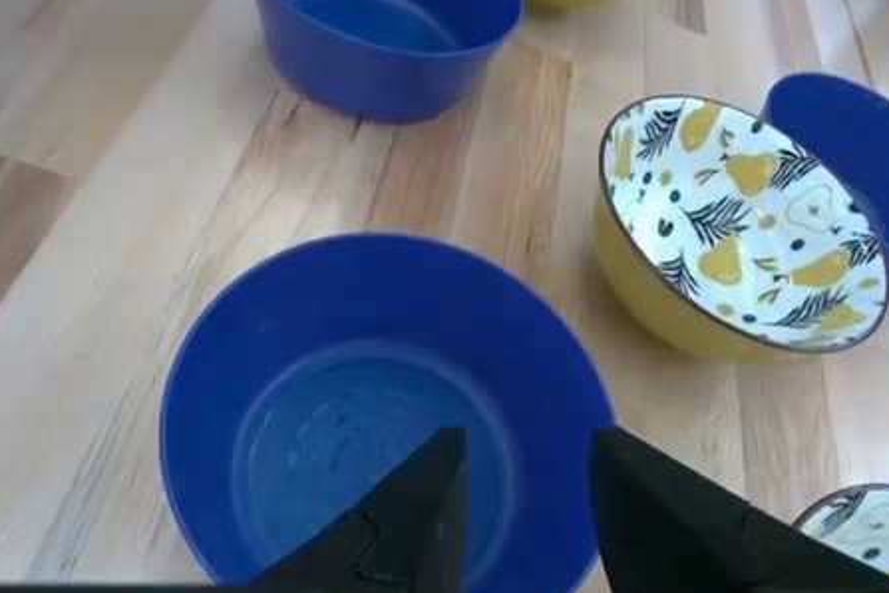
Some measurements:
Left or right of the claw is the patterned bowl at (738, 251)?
right
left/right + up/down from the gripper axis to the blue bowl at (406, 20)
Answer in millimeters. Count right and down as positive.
[-47, -100]
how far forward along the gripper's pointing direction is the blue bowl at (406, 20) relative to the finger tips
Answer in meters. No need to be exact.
0.27
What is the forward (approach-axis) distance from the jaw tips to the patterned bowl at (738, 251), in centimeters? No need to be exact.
19
